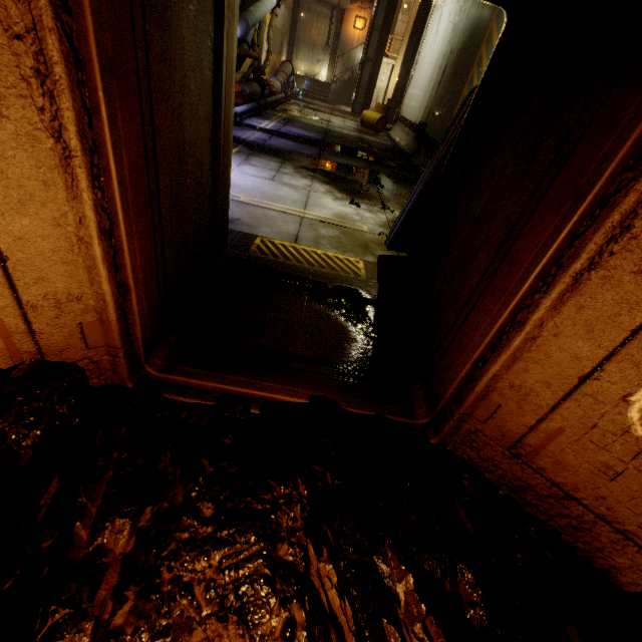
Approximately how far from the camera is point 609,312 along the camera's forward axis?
1345 millimetres

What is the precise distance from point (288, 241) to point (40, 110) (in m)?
3.25

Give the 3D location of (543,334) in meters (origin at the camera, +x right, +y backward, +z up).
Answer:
(1.06, -1.53, -0.06)

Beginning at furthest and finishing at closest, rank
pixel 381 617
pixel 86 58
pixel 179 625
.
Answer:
1. pixel 381 617
2. pixel 179 625
3. pixel 86 58

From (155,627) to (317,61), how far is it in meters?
33.4

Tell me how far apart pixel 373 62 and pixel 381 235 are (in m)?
22.1

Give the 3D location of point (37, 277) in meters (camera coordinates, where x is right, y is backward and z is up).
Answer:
(-1.21, -1.37, 0.19)

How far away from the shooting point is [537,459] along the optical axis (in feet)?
5.82

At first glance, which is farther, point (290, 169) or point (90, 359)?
point (290, 169)

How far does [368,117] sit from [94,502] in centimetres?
1858

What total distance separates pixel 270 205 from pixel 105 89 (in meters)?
4.12

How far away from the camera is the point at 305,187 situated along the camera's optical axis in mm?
6332

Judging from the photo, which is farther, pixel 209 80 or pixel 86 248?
pixel 209 80

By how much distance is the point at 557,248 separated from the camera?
1.39 meters

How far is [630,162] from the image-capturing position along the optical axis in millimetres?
1182

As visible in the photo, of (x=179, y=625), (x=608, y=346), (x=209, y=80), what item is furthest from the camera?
(x=209, y=80)

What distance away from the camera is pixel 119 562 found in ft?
4.21

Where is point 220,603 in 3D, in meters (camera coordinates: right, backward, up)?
(-0.39, -1.24, -1.09)

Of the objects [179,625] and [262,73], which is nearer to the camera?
[179,625]

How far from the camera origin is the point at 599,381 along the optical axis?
4.78 ft

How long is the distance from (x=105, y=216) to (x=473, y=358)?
195 centimetres

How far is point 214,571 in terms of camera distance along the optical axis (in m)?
1.30

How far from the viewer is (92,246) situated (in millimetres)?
1381
